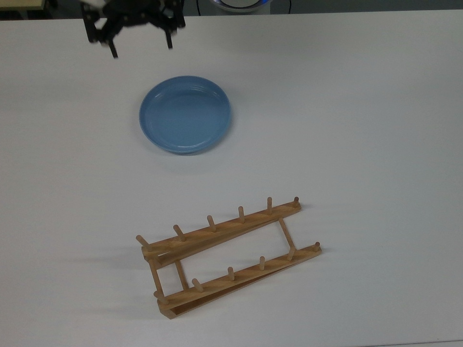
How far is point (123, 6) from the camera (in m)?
0.600
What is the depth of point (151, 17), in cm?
65.7
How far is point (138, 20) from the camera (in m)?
0.662
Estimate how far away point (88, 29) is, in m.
0.646
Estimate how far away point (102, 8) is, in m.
0.634
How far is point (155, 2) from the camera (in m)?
0.643
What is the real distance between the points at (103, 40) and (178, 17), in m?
0.125
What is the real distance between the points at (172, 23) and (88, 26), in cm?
12.6
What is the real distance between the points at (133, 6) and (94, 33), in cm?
9.4
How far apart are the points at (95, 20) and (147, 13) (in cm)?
7.7
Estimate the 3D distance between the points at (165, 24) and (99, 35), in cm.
10.3
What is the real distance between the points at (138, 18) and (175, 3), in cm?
6.2
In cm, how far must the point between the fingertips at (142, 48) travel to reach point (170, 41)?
5.2
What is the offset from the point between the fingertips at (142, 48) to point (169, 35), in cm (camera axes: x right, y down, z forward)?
5.0, -1.5, -2.2
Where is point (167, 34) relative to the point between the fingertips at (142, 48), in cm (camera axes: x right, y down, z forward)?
4.9, -1.5, -2.6
